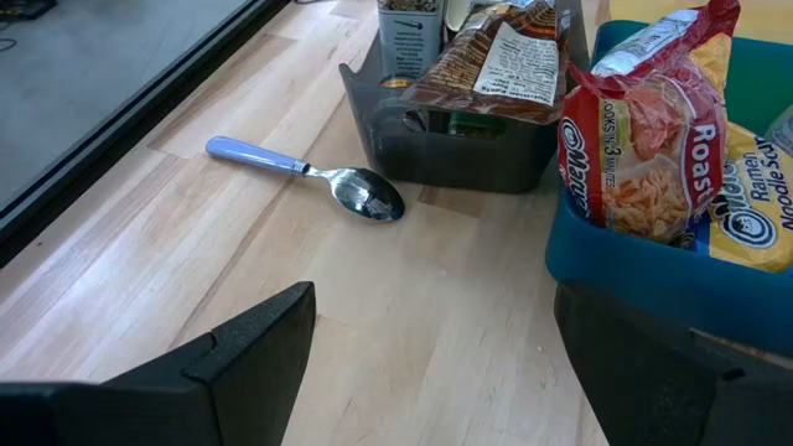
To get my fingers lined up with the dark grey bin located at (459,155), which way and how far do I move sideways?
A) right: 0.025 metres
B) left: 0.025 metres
A
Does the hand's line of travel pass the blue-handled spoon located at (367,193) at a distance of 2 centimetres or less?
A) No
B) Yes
A
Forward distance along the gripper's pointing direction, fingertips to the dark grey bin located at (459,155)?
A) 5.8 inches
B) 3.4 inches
A
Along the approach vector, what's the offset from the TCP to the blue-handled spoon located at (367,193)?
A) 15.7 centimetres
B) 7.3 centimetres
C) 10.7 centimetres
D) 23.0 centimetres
A
